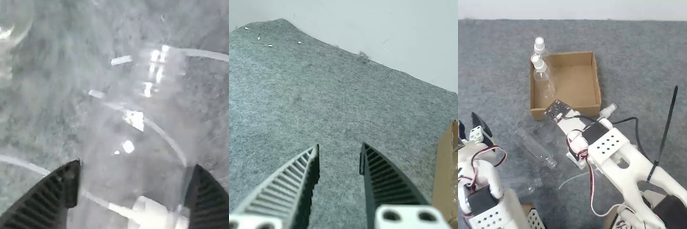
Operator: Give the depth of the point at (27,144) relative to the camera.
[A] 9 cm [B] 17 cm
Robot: B
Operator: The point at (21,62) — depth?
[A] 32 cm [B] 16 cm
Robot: B
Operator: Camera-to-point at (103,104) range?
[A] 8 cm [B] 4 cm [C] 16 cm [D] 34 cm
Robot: C
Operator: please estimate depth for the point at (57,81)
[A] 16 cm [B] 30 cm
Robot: A
